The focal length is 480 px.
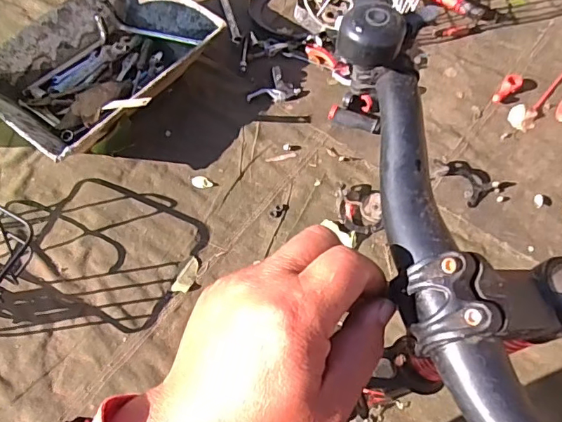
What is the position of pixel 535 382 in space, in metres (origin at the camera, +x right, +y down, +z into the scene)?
(0.396, 0.275, 0.835)

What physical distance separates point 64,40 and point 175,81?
25.5 cm

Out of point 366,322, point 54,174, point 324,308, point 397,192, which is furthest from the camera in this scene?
point 54,174

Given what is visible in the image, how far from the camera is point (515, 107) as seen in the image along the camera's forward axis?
3.609 ft

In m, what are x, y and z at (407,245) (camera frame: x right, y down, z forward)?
(0.062, 0.018, 0.257)

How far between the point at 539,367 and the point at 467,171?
0.371 metres

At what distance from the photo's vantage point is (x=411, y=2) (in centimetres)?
110.2

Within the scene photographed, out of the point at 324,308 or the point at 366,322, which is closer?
the point at 324,308

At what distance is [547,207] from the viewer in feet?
3.317

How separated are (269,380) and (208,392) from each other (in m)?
0.032

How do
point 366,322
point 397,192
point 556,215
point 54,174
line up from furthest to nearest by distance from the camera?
point 556,215, point 54,174, point 397,192, point 366,322

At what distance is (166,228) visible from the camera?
88.3 cm

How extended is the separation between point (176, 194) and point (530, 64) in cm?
84.0

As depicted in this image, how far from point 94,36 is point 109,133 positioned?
0.271m

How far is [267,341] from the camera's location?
21.1 centimetres

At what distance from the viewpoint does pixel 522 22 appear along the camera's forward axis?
1.243 meters

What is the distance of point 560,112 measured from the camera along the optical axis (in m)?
1.092

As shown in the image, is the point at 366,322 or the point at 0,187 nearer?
the point at 366,322

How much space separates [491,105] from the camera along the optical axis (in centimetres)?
110.5

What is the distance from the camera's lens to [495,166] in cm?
104.3

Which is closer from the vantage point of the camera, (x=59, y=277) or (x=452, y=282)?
(x=452, y=282)

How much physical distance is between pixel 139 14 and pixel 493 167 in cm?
81.0

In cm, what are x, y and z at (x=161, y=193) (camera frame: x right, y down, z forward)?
(-23.7, -3.4, 91.5)
